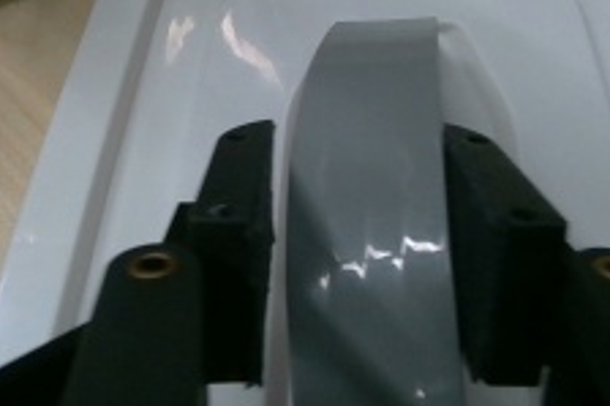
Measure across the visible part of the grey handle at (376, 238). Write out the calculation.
Real span ≈ 2.2 cm
Endpoints: (286, 245), (446, 234)
Apparent span = √((446 - 286)² + (245 - 234)²) = 160 px
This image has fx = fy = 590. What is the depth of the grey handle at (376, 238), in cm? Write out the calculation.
Distance from the camera = focal length × real span / apparent span = 590 × 2.2 / 160 = 8.1 cm
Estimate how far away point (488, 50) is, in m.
0.162
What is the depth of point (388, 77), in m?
0.098
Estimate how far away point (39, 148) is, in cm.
16.9
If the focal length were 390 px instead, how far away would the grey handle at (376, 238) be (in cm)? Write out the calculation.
Distance from the camera = focal length × real span / apparent span = 390 × 2.2 / 160 = 5.4 cm
